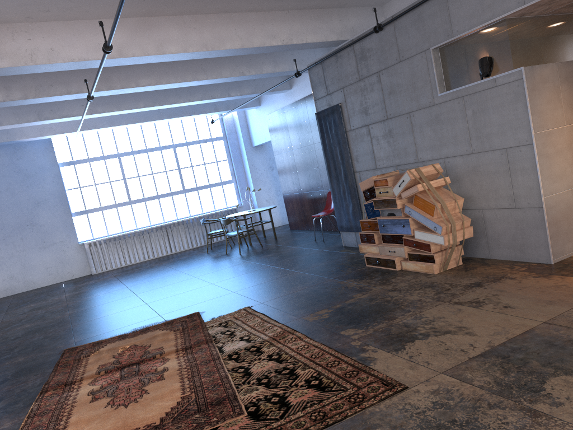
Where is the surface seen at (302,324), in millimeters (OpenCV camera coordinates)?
(-53, 1029, 5171)

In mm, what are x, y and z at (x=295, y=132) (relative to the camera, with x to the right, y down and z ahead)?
(-292, -2276, 12081)

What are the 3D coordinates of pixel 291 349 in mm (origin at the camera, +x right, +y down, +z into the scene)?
(-141, 1114, 4463)

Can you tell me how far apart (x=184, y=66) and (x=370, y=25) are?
327 centimetres

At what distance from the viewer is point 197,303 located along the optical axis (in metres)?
7.15

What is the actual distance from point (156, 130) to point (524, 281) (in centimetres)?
1146

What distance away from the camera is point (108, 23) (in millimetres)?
6390

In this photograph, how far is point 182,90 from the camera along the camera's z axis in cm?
1063

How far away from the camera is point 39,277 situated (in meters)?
12.6

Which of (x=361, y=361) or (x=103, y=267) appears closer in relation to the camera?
(x=361, y=361)

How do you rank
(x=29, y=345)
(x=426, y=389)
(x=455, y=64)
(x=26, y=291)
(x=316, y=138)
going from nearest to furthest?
(x=426, y=389), (x=455, y=64), (x=29, y=345), (x=316, y=138), (x=26, y=291)

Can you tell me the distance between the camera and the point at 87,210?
518 inches

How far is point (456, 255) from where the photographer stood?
20.1ft

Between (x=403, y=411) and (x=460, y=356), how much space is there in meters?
0.82

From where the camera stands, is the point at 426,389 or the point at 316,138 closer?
the point at 426,389

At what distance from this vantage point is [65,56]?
20.2 feet

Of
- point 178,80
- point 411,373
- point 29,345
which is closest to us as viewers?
point 411,373

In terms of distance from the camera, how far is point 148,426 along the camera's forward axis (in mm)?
3534

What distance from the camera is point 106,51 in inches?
206

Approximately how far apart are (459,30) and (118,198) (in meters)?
10.5

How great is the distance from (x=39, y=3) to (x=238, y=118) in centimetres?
911

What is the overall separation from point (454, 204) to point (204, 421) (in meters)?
3.93

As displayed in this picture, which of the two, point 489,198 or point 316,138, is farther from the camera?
point 316,138
